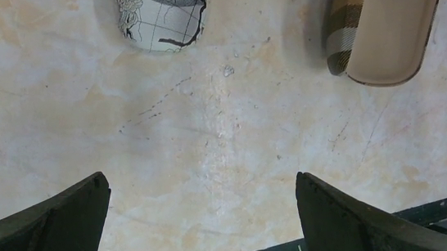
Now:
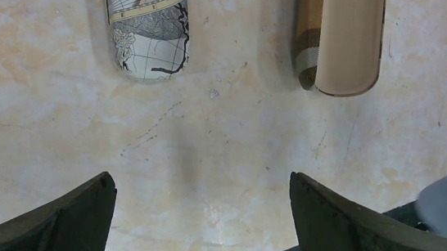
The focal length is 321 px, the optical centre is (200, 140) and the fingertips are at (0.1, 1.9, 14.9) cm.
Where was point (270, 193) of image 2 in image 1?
[278, 184]
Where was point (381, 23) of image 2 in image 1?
[435, 4]
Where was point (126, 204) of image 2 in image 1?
[122, 185]
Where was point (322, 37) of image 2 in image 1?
[362, 16]
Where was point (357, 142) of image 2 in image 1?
[380, 136]
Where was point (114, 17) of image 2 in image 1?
out of view
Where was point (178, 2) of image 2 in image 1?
out of view
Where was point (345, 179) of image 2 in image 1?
[360, 174]
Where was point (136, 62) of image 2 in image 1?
[142, 30]
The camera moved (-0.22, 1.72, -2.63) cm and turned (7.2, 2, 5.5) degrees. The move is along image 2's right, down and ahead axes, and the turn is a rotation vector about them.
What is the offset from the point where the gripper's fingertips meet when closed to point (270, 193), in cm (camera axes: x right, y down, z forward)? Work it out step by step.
In image 1: (278, 184)
Lens distortion: small
With the camera's turn undone = (278, 184) rotated by (-7.2, -2, -5.5) degrees = (274, 218)
Disparity in y = 218 - 193 = 25 px
Pixels from centre = 218 - 140 = 78 px
Depth = (focal length * move down - pixels from centre * move ahead) / disparity = (321 * 1.72 - 78 * (-2.63)) / 25 = (552.12 - (-205.14)) / 25 = 757.26 / 25 = 30.3 cm
Right of the camera = (x - centre x) * depth / focal length = (270 - 200) * 30.3 / 321 = 6.6 cm
Down from the camera = (y - centre y) * depth / focal length = (193 - 140) * 30.3 / 321 = 5.0 cm
From the fingertips = (right, down, depth) - fingertips = (6.6, 5.0, 30.3) - (0.1, 1.9, 14.9) = (6.5, 3.1, 15.4) cm
Would the fingertips close on that exact spot? no
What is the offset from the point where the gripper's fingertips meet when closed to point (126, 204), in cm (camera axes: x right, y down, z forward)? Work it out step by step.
In image 1: (122, 185)
Lens distortion: small
With the camera's turn undone = (122, 185) rotated by (-7.2, -2, -5.5) degrees = (115, 236)
Disparity in y = 236 - 204 = 32 px
Pixels from centre = 236 - 140 = 96 px
Depth = (focal length * move down - pixels from centre * move ahead) / disparity = (321 * 1.72 - 96 * (-2.63)) / 32 = (552.12 - (-252.48)) / 32 = 804.6 / 32 = 25.1 cm
Right of the camera = (x - centre x) * depth / focal length = (126 - 200) * 25.1 / 321 = -5.8 cm
Down from the camera = (y - centre y) * depth / focal length = (204 - 140) * 25.1 / 321 = 5.0 cm
From the fingertips = (right, down, depth) - fingertips = (-5.8, 5.0, 25.1) - (0.1, 1.9, 14.9) = (-5.9, 3.1, 10.2) cm
Would the fingertips close on that exact spot? no
